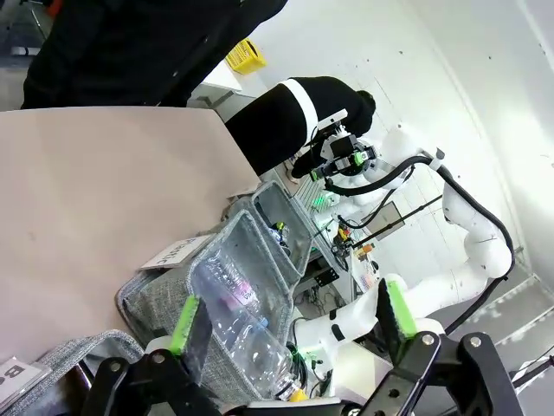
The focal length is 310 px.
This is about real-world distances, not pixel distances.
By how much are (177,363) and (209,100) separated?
3.053 metres

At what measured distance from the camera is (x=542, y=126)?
1780mm

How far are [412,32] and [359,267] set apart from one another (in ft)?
7.946

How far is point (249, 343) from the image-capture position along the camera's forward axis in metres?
0.388

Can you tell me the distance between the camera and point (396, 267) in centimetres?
339.5

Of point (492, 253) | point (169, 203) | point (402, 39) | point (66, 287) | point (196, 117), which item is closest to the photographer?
point (66, 287)

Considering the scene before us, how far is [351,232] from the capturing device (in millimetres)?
2341

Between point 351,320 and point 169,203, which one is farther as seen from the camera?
point 351,320

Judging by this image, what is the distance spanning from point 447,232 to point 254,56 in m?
2.661

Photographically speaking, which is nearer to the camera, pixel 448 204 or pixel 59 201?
pixel 59 201

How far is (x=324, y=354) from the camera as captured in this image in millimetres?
906

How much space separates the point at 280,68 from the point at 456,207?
290.2cm

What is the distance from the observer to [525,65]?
1.549 m

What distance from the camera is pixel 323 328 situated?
91.2cm

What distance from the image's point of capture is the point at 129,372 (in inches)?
3.42

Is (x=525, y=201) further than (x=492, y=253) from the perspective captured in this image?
Yes

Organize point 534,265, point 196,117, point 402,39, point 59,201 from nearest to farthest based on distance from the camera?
point 59,201, point 196,117, point 402,39, point 534,265

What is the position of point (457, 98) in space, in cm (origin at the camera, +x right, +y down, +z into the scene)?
(189.2, -121.2, 279.5)

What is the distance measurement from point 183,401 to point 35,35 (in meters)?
2.378

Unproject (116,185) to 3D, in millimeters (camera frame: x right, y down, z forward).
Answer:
(-260, -44, 458)

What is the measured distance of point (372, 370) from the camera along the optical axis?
1088 mm

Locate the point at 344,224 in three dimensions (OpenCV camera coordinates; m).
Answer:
(0.441, 0.077, 2.053)

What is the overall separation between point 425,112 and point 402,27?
93.2cm
